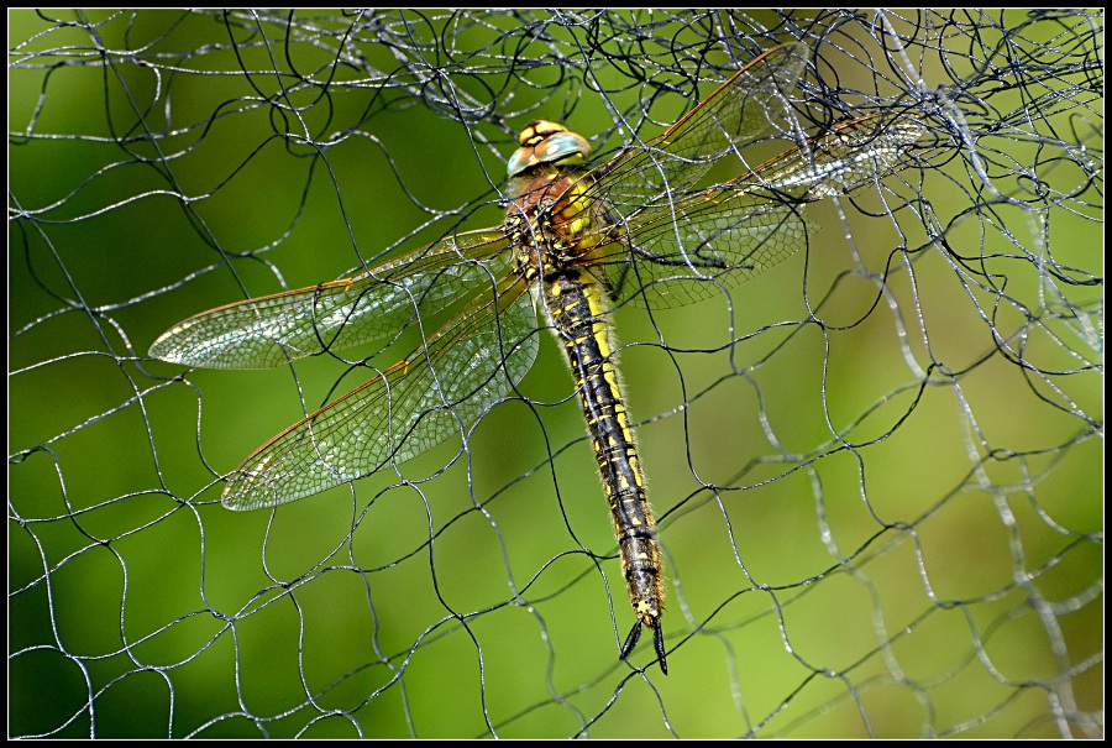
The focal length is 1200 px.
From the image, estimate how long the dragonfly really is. About 3.0 inches.
